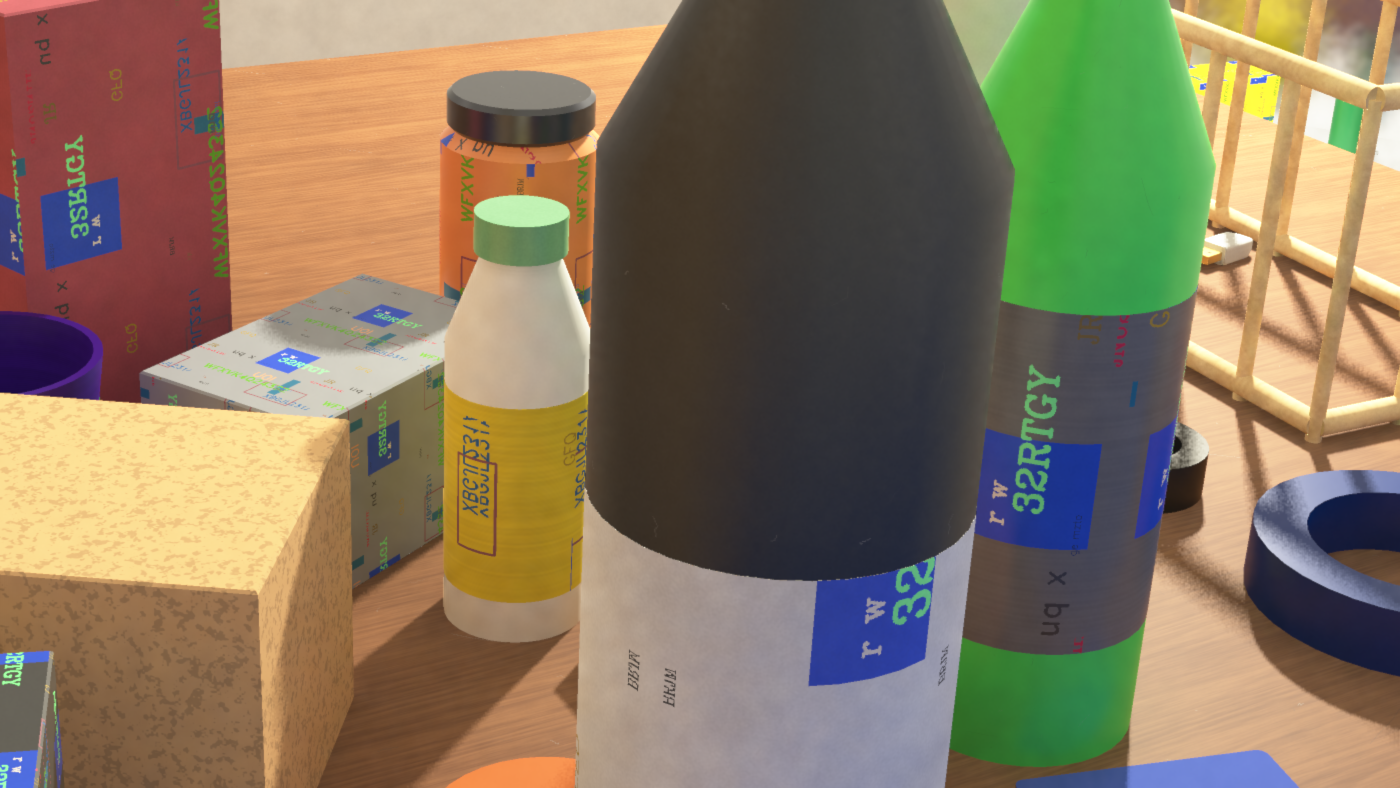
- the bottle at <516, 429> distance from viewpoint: 68.6 cm.
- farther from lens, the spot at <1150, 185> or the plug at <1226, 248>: The plug at <1226, 248>.
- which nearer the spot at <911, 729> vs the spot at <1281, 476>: The spot at <911, 729>.
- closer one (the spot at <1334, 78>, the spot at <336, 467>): The spot at <336, 467>.
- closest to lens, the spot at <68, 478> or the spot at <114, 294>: The spot at <68, 478>.
